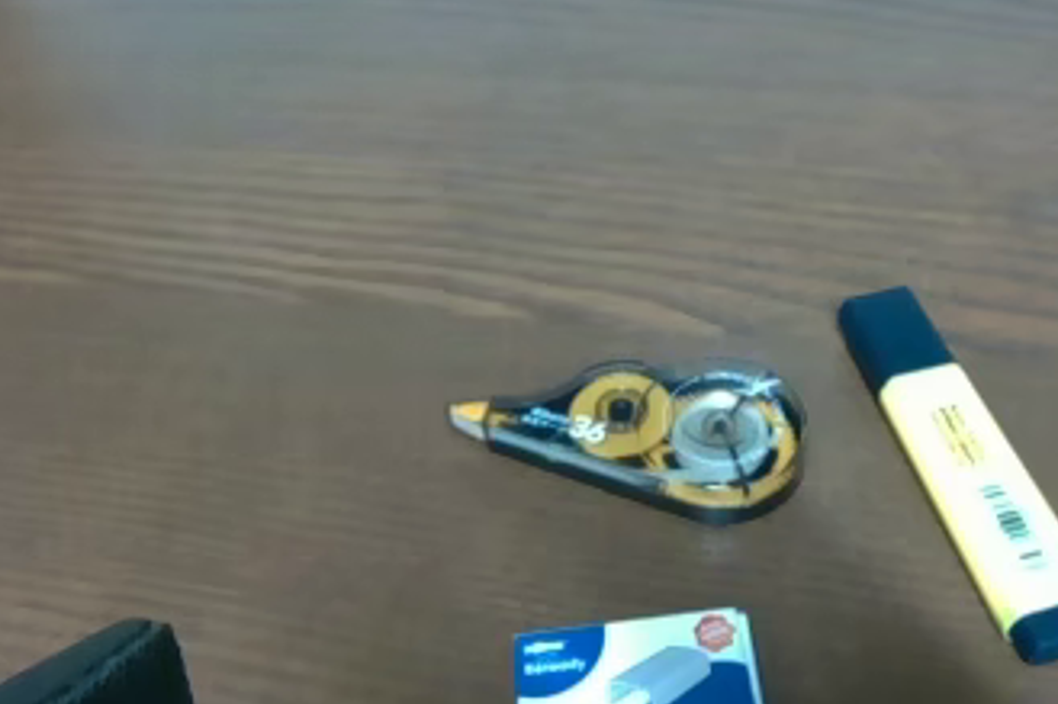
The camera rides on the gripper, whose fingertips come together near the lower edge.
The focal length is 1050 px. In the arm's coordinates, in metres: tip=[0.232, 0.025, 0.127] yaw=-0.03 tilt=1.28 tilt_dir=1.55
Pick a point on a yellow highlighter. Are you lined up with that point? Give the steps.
Yellow highlighter: pixel (1040, 586)
Going straight down, the gripper lands: below the picture
Error right in the picture ≈ 0.085 m
Error up in the picture ≈ 0.087 m
Picture right, in the arm's axes = (cos(yaw), sin(yaw)) = (cos(-0.03), sin(-0.03)) = (1.000, -0.030)
Picture up, in the arm's axes = (-sin(yaw), cos(yaw)) = (0.030, 1.000)
Move = error right × picture right + error up × picture up = 0.085 × (1.000, -0.030) + 0.087 × (0.030, 1.000) = (0.088, 0.084) m
New position = tip + move = (0.232, 0.025) + (0.088, 0.084) = (0.320, 0.109) m
Length of the move = √(0.088² + 0.084²) = 0.122 m
Lined up (within 0.02 m)? 0.122 ≥ 0.02, so no
